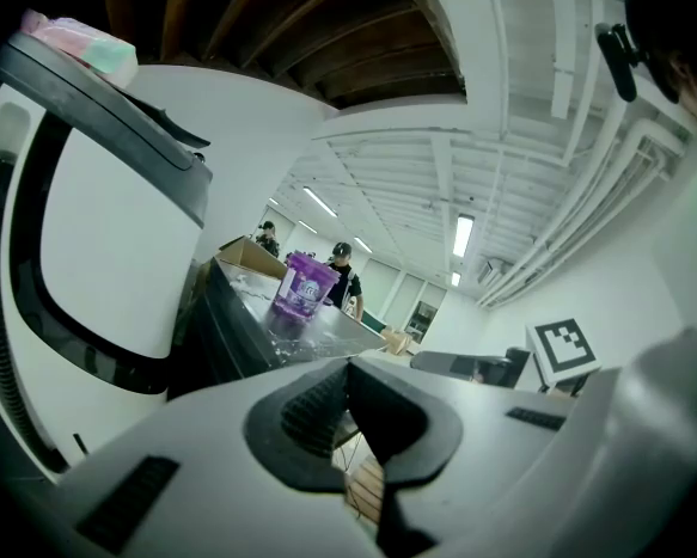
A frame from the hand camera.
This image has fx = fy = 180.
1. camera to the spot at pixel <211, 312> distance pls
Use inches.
17.3 inches
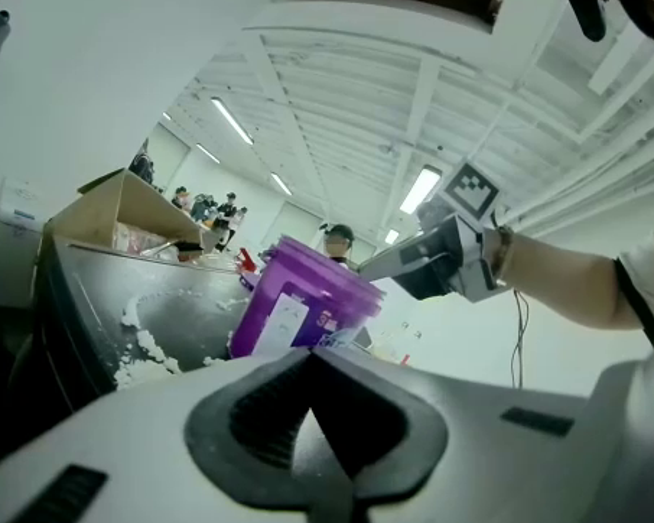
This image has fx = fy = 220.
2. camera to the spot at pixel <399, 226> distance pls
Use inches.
155.7 inches
